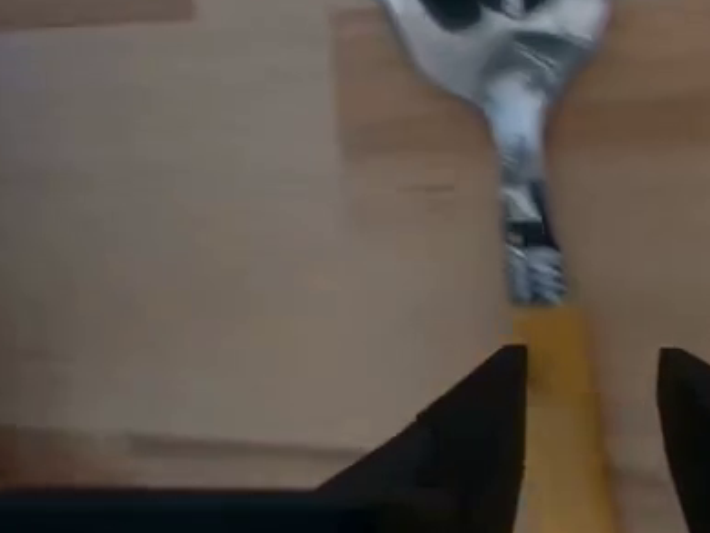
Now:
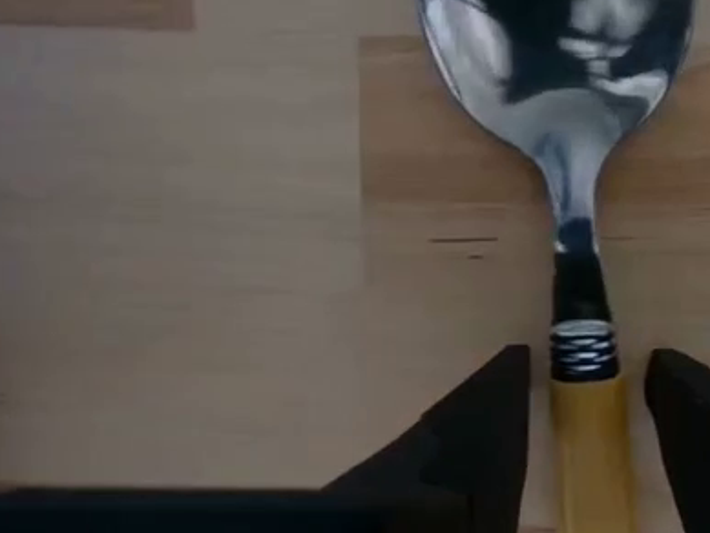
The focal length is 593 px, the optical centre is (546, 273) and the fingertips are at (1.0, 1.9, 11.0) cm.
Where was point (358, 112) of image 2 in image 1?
[333, 81]
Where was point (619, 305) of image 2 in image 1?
[571, 239]
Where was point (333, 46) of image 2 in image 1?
[307, 22]
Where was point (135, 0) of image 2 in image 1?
out of view
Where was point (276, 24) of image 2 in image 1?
[260, 7]
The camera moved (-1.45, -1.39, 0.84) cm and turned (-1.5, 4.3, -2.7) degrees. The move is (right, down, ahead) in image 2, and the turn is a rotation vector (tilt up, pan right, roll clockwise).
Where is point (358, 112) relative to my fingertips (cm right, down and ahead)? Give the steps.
Same point in image 1: (333, 81)
Lens distortion: small
Without the rotation = (333, 81) rotated by (1.5, -4.3, 2.7) degrees = (289, 46)
Shift in x = 289 − 358 = -69 px
Pixels from centre = 289 − 546 = -257 px
Depth = (focal length × move right − pixels from centre × move ahead) / shift = (593 × (-1.45) − (-257) × 0.84) / (-69) = (-859.85 − (-215.88)) / (-69) = -643.97 / (-69) = 9.3 cm
Right of the camera = (x − centre x) × depth / focal length = (358 − 546) × 9.3 / 593 = -2.9 cm
Down from the camera = (y − centre y) × depth / focal length = (112 − 273) × 9.3 / 593 = -2.5 cm
From the fingertips = (right, down, depth) − fingertips = (-2.9, -2.5, 9.3) − (1.0, 1.9, 11.0) = (-3.9, -4.4, -1.7) cm
Would the fingertips close on that exact spot? no
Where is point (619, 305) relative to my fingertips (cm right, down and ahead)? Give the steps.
Same point in image 1: (571, 239)
Lens distortion: small
Without the rotation = (571, 239) rotated by (1.5, -4.3, 2.7) degrees = (528, 224)
Shift in x = 528 − 619 = -91 px
Pixels from centre = 528 − 546 = -18 px
Depth = (focal length × move right − pixels from centre × move ahead) / shift = (593 × (-1.45) − (-18) × 0.84) / (-91) = (-859.85 − (-15.12)) / (-91) = -844.73 / (-91) = 9.3 cm
Right of the camera = (x − centre x) × depth / focal length = (619 − 546) × 9.3 / 593 = 1.1 cm
Down from the camera = (y − centre y) × depth / focal length = (305 − 273) × 9.3 / 593 = 0.5 cm
From the fingertips = (right, down, depth) − fingertips = (1.1, 0.5, 9.3) − (1.0, 1.9, 11.0) = (0.1, -1.4, -1.7) cm
Would the fingertips close on that exact spot? no
